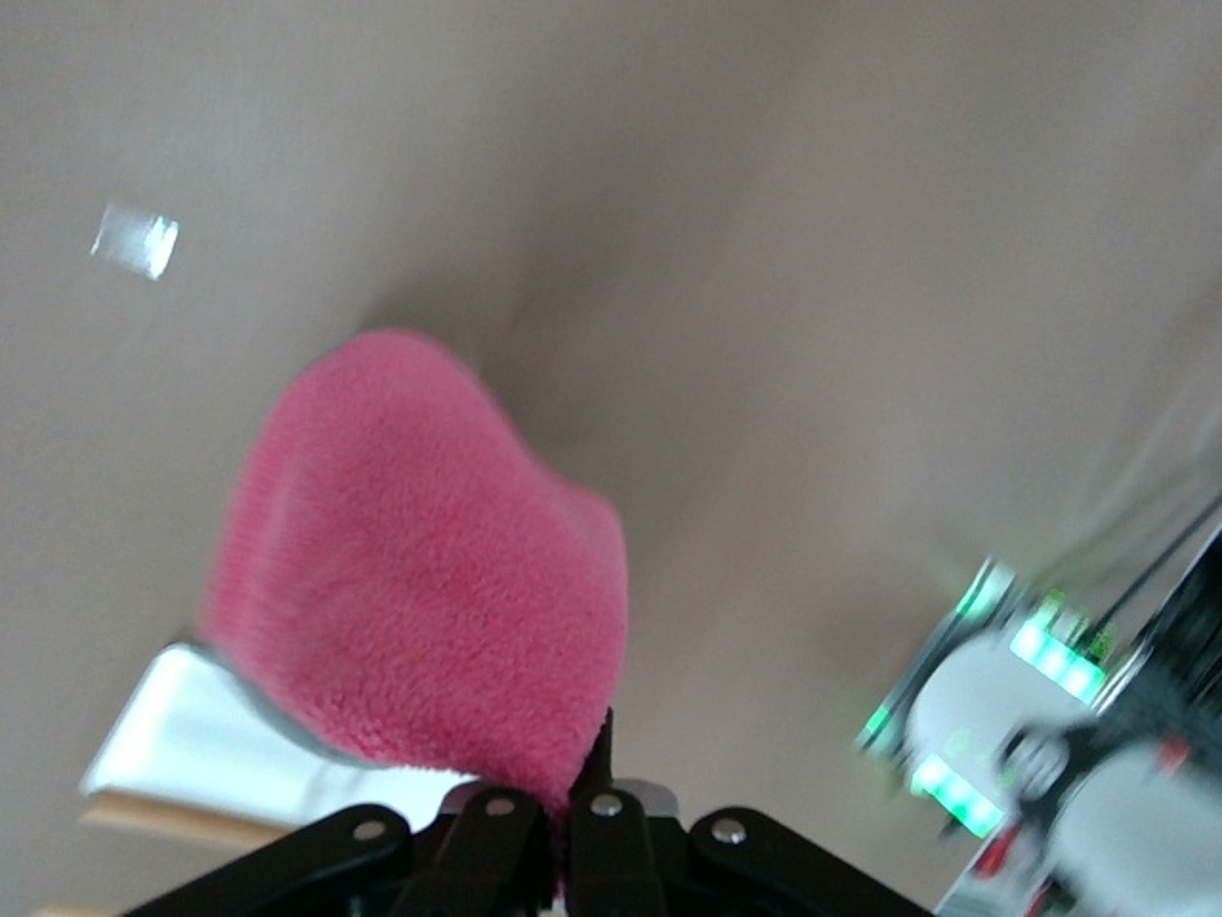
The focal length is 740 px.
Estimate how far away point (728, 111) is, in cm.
43.2
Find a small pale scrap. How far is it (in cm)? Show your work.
Location: (134, 239)
Edge pixels: (126, 266), (144, 212)
Size in the image = √((144 − 126)² + (266 − 212)²) = 57 px
Real size ≈ 2.8 cm
Depth = focal length × real size ÷ size in the image = 740 × 2.8 ÷ 57 = 36.4 cm
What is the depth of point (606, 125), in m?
0.41
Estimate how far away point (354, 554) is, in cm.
17.7
